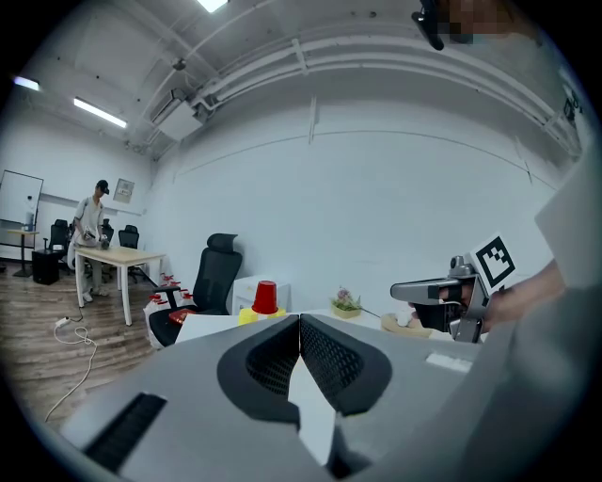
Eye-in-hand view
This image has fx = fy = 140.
**Question:** Please tell me the depth of the top red cup as seen from the camera. In centimeters, please.
**Answer:** 36.2

**Question:** The spot at pixel (213, 136) — depth (centimeters)?
**Answer:** 175.5

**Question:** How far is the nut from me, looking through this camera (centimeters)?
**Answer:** nut not visible

